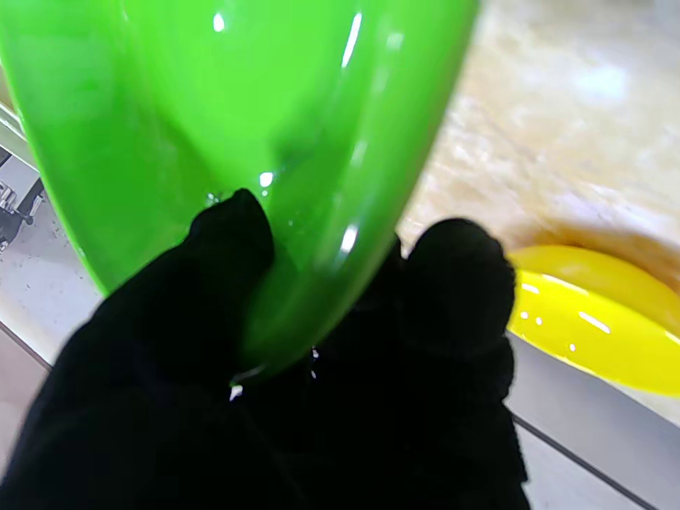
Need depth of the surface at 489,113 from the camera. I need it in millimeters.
226 mm.
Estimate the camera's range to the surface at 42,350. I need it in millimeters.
Depth: 548 mm.
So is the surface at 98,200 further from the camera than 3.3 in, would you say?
Yep.
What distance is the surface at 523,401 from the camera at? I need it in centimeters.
It's about 51.4 cm away.
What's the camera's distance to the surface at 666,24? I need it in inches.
5.7 in, roughly.
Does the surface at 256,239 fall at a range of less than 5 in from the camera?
Yep.
